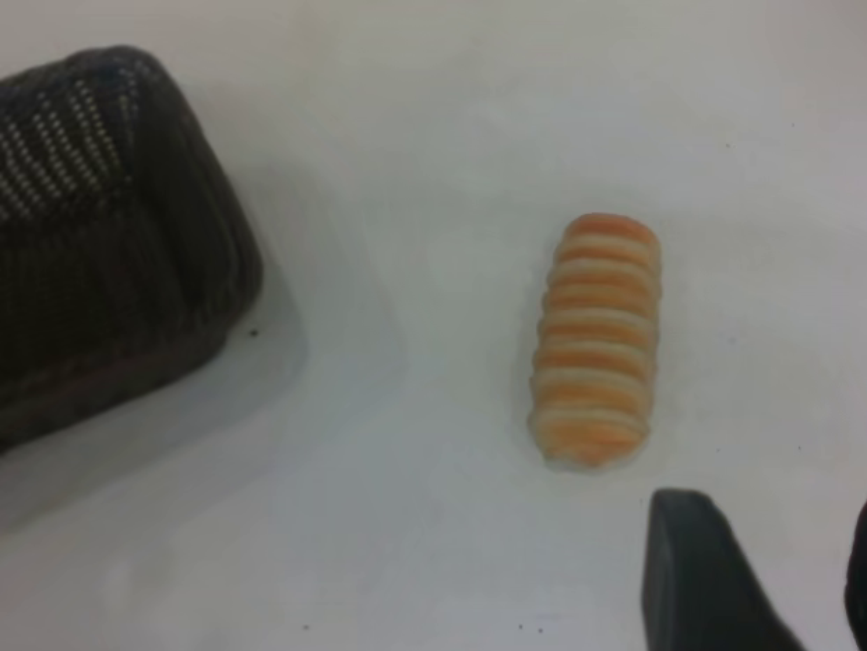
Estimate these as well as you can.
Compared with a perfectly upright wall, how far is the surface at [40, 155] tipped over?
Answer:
20 deg
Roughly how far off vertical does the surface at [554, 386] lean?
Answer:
61 deg
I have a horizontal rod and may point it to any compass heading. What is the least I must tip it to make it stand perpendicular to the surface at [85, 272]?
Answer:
60 deg
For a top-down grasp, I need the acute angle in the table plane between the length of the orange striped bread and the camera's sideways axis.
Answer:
79 deg
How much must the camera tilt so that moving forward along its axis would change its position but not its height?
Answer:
61 deg
